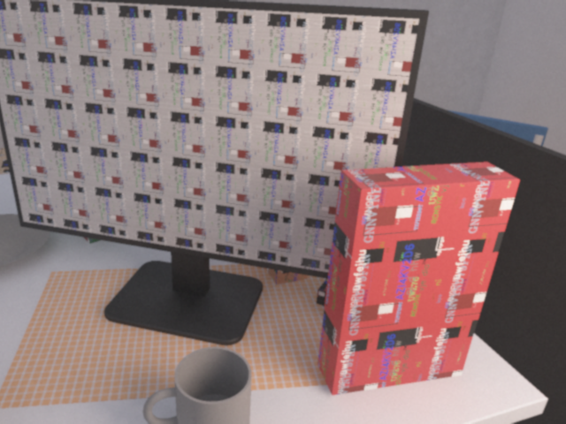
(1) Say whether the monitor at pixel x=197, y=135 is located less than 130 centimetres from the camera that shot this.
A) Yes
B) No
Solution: A
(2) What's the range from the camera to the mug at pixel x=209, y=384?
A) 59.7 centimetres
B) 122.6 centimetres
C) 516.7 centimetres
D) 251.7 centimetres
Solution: A
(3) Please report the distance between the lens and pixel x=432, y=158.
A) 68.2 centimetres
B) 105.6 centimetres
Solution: B
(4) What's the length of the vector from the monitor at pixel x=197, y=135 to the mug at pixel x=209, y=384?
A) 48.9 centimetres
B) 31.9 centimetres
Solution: B
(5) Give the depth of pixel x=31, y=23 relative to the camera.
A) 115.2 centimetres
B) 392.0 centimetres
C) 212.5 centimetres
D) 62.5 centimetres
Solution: D
